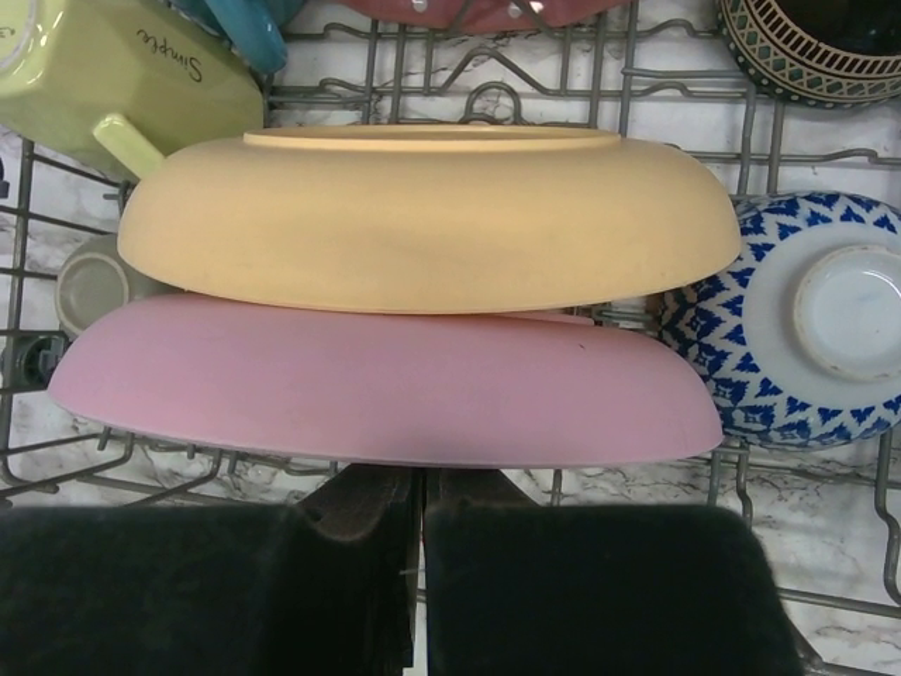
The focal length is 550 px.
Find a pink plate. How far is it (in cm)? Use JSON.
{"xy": [486, 390], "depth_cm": 10.9}
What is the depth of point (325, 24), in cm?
29.6
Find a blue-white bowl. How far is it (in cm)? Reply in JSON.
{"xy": [790, 334], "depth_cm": 20.0}
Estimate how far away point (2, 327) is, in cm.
33.9
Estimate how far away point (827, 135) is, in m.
0.256
